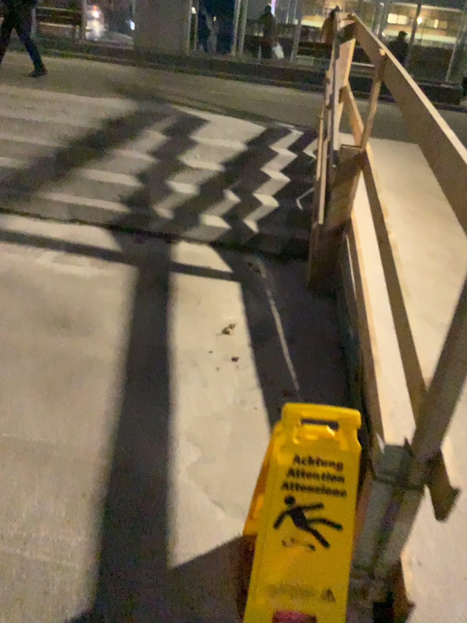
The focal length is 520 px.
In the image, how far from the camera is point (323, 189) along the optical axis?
3.92 metres

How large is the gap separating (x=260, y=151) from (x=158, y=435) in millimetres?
3529

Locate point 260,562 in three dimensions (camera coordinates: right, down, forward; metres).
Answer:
(0.07, 0.68, 1.38)

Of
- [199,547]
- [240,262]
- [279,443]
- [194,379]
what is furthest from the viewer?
[240,262]

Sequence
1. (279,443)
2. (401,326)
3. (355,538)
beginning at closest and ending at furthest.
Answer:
(279,443), (355,538), (401,326)

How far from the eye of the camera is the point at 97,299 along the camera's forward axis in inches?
126

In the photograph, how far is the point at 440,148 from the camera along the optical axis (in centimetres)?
160

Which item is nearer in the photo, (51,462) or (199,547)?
(199,547)

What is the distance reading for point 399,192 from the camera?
4289 mm

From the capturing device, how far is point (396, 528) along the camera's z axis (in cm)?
133

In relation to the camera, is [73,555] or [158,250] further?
[158,250]

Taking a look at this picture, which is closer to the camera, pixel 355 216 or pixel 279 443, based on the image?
pixel 279 443

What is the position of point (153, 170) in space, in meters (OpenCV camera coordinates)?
(-0.73, -1.23, 4.79)

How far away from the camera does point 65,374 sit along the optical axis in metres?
2.43

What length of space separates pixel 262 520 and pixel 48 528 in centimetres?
74

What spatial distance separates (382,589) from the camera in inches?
56.0

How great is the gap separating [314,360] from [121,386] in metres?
1.04

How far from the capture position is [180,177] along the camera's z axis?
185 inches

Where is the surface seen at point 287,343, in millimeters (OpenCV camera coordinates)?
(311, 219, 2982)

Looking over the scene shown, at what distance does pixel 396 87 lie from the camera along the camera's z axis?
2309mm

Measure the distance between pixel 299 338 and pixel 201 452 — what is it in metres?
1.17

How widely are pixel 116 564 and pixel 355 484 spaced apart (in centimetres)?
78

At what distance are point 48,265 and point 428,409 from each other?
3004 millimetres
